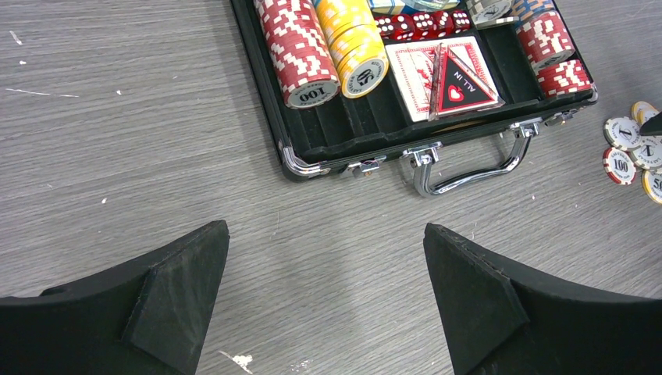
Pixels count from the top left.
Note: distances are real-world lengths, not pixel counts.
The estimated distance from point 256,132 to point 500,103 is 19.3 centimetres.
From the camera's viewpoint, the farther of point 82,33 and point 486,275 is point 82,33.
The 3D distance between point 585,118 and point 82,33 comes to 44.6 centimetres.
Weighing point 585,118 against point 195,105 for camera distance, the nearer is point 195,105.
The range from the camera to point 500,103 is 26.8 centimetres.
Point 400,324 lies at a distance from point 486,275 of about 16.3 centimetres.
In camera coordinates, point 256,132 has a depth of 24.0 centimetres.
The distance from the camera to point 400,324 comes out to 23.5 centimetres.
